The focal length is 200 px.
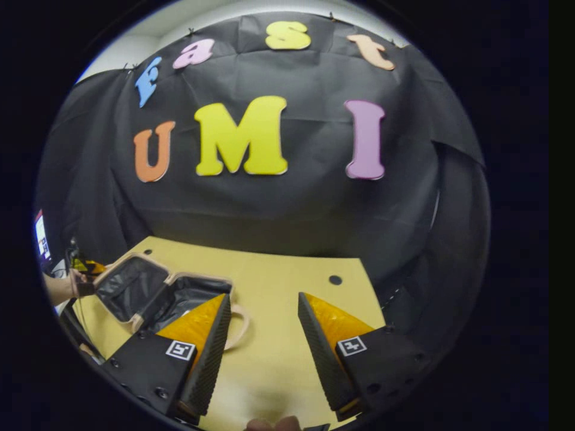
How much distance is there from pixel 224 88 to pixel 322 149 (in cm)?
50.5

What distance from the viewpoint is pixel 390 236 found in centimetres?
79.9

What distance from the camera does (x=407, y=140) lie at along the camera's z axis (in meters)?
0.653

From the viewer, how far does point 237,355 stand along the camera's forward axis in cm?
35.9

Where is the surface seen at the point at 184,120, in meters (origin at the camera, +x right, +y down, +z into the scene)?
(-0.446, -0.519, 0.717)

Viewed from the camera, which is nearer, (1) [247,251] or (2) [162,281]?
(2) [162,281]

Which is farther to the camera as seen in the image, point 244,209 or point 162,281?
point 244,209

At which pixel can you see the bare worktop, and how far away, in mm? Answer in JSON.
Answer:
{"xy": [291, 299], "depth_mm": 587}

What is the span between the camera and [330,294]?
61.8 centimetres

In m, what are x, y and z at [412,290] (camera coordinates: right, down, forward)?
(0.718, 0.433, 0.857)

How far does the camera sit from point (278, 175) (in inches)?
29.67

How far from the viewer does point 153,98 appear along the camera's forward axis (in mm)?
677

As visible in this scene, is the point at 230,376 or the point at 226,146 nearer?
the point at 230,376

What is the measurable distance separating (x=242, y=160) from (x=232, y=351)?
2.446 feet

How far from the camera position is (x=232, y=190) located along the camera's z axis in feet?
2.615

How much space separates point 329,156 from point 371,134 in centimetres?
20.2

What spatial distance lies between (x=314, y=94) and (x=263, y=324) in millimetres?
907

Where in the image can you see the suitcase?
[159,293]

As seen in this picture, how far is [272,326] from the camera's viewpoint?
18.49 inches
